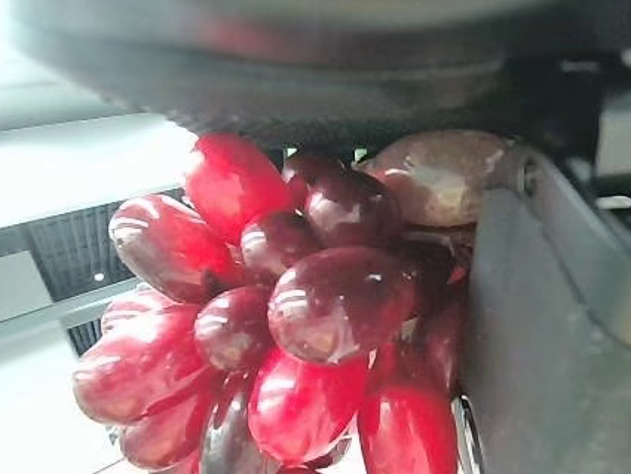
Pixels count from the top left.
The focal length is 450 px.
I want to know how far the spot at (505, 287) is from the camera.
6.5 cm.

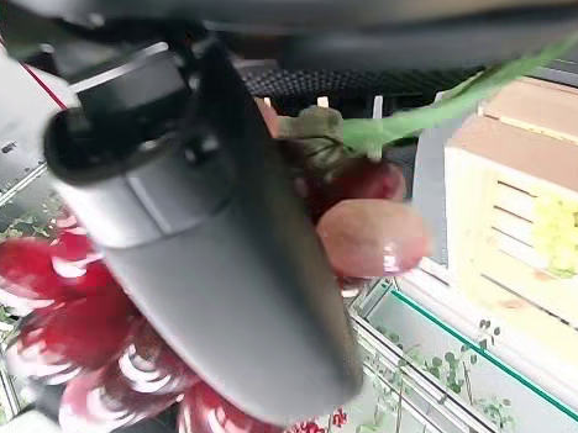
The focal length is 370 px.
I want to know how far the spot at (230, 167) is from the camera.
6.3 cm.

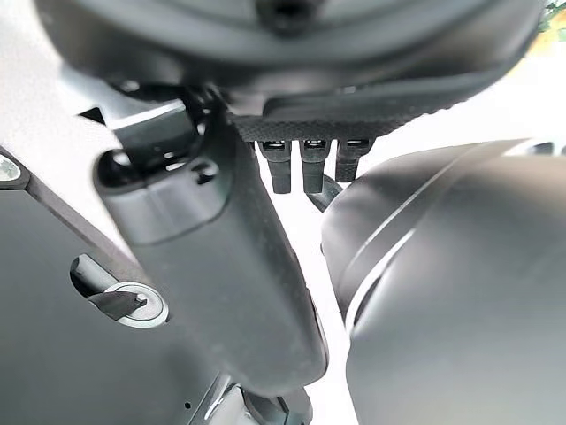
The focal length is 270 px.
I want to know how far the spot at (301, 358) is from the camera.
9.3 cm.

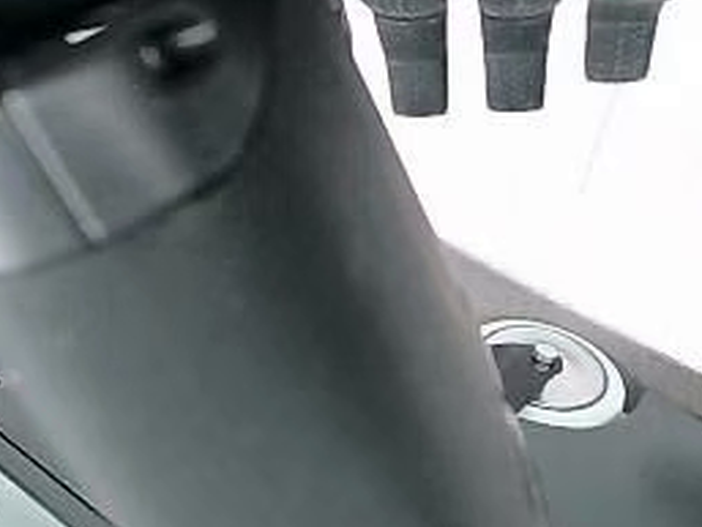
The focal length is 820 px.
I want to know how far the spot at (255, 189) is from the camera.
6.1 cm.

